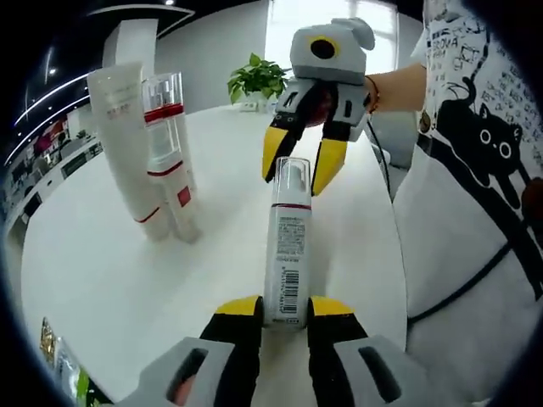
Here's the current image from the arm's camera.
Depth-wise, of the potted plant at [254, 80] and the silver pump bottle at [286, 254], the nearer is the silver pump bottle.
The distance from the camera to the small white bottle at [182, 203] is 15 cm.
By my estimate, the point at [231, 108] is 101 cm from the camera.
The z-distance from the camera to the point at [232, 284] is 14 cm.
From the viewpoint of this photo, the point at [299, 255] is 11 cm away.
The point at [337, 197] and the point at [158, 198] differ in depth, and the closer of them is the point at [158, 198].
